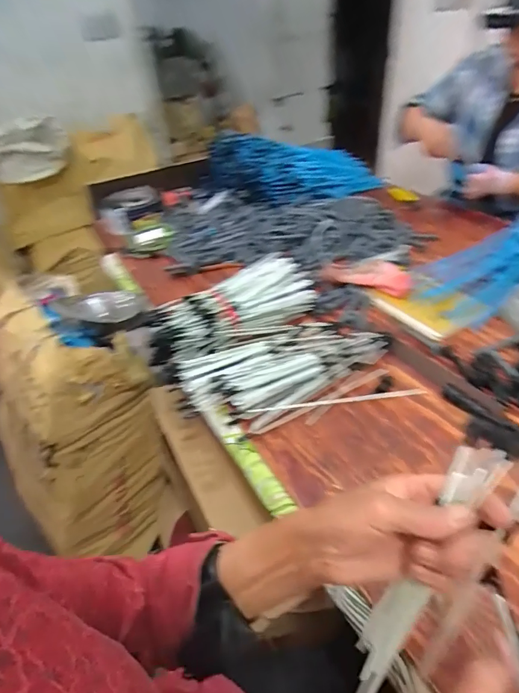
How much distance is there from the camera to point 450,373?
0.67m

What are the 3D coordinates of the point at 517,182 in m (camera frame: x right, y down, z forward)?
(0.720, -0.458, 1.150)

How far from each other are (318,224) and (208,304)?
483 mm

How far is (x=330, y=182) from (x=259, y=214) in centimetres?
31.5

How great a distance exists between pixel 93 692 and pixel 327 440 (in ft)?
1.35

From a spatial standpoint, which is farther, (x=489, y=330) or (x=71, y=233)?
(x=71, y=233)

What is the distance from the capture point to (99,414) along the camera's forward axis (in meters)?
0.90

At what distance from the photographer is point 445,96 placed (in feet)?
4.30

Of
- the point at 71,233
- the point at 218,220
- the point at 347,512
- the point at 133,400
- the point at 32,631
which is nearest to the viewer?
the point at 32,631

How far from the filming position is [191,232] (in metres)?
1.18

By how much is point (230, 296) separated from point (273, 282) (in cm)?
9.1

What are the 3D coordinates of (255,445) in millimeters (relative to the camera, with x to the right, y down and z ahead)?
(-6, 143, 598)

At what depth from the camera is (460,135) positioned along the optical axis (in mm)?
1300

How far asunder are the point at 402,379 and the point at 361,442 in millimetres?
123

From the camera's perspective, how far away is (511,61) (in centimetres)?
112.0

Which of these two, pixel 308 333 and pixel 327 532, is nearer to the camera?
pixel 327 532

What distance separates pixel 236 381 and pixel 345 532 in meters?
0.36

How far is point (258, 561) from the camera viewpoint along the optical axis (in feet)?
1.11

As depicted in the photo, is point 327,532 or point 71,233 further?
point 71,233

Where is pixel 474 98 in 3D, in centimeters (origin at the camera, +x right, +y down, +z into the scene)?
(67.1, -77.2, 128.3)

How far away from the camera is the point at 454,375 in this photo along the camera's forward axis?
2.179 ft

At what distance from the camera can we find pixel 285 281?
0.77m

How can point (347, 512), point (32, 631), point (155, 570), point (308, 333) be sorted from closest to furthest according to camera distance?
point (32, 631) → point (347, 512) → point (155, 570) → point (308, 333)
